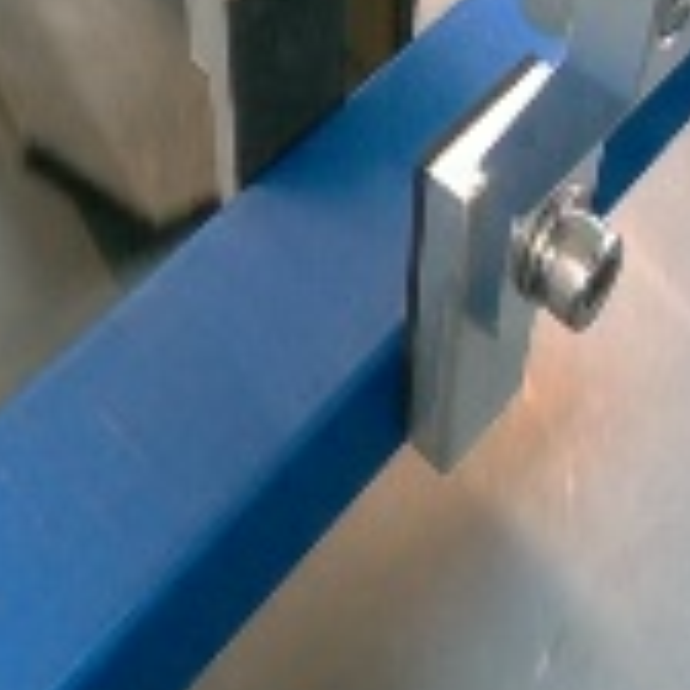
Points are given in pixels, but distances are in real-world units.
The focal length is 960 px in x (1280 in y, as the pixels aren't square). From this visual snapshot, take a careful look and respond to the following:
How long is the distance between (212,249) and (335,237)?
0.02 meters

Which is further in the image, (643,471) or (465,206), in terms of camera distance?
(643,471)

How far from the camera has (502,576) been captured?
0.20 m

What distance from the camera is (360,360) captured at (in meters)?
0.12

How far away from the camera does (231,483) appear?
0.372ft

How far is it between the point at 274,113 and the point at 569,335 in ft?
0.36

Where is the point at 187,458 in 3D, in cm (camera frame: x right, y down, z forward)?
(-1.9, 1.0, 11.5)

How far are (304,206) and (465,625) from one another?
0.08 m

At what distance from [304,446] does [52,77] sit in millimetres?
161

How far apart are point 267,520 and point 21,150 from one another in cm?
11.4

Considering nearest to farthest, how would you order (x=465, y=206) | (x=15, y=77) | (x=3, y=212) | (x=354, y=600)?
(x=465, y=206)
(x=354, y=600)
(x=15, y=77)
(x=3, y=212)

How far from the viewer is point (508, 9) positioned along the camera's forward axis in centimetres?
15.9

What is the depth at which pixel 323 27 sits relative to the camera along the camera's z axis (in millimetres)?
144

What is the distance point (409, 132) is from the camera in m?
0.14

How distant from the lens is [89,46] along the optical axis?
0.890 ft

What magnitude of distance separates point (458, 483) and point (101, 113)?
121 millimetres

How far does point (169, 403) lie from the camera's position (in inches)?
4.67

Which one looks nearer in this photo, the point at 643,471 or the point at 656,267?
the point at 643,471

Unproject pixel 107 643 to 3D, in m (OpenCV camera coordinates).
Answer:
(-0.026, 0.025, 0.103)

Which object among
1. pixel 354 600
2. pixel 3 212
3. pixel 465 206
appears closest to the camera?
pixel 465 206

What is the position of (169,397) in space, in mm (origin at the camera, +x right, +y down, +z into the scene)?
(-22, 5, 119)

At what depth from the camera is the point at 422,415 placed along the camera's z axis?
13.1 cm

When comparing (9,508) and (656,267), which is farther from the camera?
(656,267)
